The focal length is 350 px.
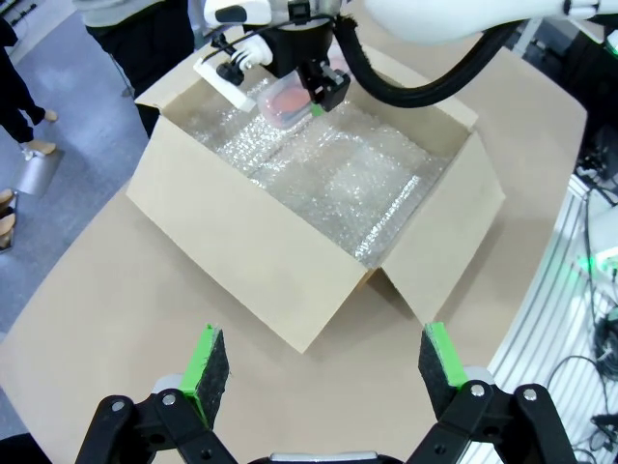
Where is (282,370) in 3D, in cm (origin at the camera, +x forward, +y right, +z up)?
(41.8, -3.3, -16.7)

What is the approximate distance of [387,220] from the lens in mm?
474

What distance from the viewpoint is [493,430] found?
0.288ft

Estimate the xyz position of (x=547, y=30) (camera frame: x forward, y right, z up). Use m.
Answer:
(2.087, 2.029, 1.754)

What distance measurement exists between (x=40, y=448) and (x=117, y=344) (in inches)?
9.80

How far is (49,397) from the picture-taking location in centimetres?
38.0

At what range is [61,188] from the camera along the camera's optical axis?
57.57 inches

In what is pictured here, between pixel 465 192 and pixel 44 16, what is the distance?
323.6 centimetres

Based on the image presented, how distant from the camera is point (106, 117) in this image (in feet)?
5.339

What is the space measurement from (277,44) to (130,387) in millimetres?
449

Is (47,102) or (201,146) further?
(47,102)

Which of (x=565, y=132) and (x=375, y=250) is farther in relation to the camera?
(x=565, y=132)

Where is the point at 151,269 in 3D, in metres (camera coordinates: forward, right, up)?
(0.458, -0.222, -0.045)

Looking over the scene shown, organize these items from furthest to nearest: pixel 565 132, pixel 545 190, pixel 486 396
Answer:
pixel 565 132 → pixel 545 190 → pixel 486 396

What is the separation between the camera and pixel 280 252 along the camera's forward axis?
391 mm

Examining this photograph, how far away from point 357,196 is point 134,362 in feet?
1.272

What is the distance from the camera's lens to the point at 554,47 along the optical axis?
198.2 cm

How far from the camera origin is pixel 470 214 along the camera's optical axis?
16.93 inches

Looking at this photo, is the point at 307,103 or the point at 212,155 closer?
the point at 212,155

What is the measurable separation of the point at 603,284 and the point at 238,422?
0.816 meters

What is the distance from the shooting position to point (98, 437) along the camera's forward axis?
0.068m

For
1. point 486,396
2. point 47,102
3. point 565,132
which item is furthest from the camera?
point 47,102

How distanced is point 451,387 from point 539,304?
66.1 centimetres
